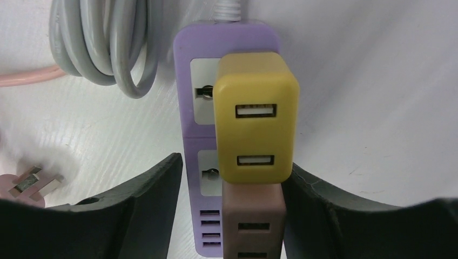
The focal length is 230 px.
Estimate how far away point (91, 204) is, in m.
0.070
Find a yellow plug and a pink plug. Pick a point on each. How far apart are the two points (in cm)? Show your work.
Yellow plug: pixel (256, 86), depth ≈ 6.7 cm
Pink plug: pixel (24, 189), depth ≈ 16.0 cm
Difference across the image ≈ 15.8 cm
Depth difference = 16.0 - 6.7 = 9.3 cm
Total distance = √(difference across the image² + depth difference²) = √(15.8² + 9.3²) = 18.3 cm
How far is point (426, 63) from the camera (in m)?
0.138
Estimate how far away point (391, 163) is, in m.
0.171
